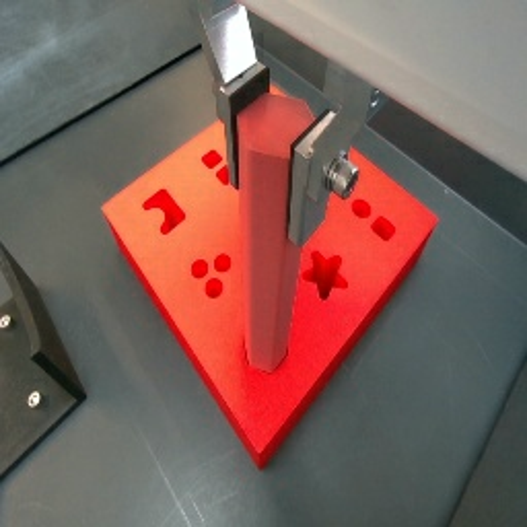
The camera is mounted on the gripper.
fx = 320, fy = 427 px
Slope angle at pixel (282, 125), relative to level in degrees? Roughly 3°
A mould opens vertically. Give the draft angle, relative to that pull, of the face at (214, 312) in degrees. Roughly 90°
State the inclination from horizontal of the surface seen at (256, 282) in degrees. Roughly 86°
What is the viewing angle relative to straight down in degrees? Roughly 35°
